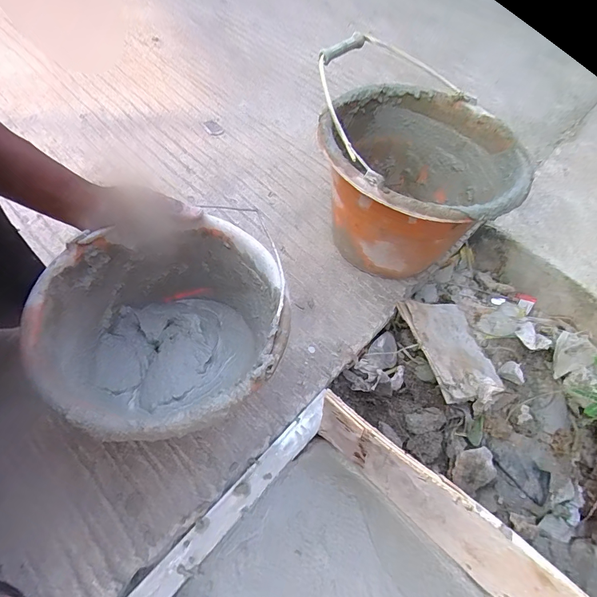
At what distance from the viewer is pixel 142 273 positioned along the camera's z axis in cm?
44.1

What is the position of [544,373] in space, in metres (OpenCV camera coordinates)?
(0.430, 0.130, 0.638)

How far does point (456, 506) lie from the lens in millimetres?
296

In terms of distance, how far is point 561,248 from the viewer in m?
0.69

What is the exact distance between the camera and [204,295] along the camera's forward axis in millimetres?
501

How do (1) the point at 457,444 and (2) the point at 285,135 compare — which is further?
(2) the point at 285,135

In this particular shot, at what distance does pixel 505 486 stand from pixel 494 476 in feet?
0.11

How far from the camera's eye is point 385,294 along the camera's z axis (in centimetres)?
58.3

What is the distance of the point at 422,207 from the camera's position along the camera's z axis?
420 millimetres

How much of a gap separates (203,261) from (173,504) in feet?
0.90

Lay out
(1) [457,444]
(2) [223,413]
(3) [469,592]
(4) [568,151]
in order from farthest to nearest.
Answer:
(4) [568,151], (1) [457,444], (3) [469,592], (2) [223,413]

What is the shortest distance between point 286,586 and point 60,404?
0.28 m

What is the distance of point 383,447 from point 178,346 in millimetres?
253

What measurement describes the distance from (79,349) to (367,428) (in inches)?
12.02

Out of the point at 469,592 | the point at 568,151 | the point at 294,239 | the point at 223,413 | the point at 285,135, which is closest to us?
the point at 223,413

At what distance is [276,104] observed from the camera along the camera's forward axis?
0.86 meters

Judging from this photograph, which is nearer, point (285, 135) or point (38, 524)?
point (38, 524)

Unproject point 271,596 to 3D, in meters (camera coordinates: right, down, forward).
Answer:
(-0.026, 0.293, 0.359)

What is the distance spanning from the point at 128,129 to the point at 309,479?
0.73 metres

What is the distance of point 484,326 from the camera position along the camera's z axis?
65.1 cm

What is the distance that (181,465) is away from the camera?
419mm

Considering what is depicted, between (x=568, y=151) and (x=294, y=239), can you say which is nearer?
(x=294, y=239)

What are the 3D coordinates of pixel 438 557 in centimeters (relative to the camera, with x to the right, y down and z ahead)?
(14.4, 26.7, 37.6)
